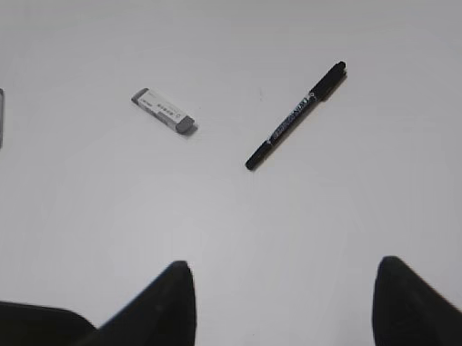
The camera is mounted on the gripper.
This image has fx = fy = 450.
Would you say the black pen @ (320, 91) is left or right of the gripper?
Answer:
right
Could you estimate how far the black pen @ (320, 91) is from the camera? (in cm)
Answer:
39.5
